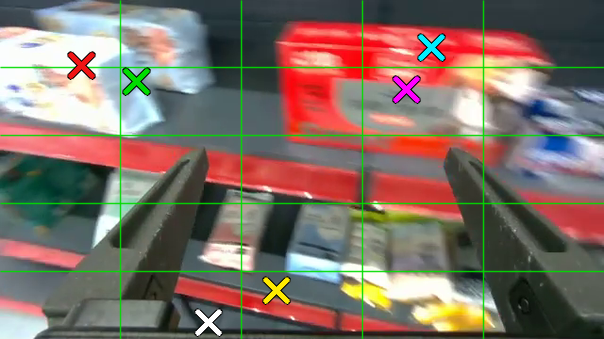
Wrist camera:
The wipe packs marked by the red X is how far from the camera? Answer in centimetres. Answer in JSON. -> {"result_cm": 33.4}
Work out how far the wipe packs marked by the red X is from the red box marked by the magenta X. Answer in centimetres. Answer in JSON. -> {"result_cm": 34.5}
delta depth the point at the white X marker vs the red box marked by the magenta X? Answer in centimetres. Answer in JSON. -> {"result_cm": 67.6}
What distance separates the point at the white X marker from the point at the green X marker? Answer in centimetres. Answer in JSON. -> {"result_cm": 84.8}
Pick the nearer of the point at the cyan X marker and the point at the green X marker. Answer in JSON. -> {"result": "point at the cyan X marker"}
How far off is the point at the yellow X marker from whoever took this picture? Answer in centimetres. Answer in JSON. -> {"result_cm": 65.9}
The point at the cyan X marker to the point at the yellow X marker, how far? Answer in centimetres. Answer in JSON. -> {"result_cm": 55.5}
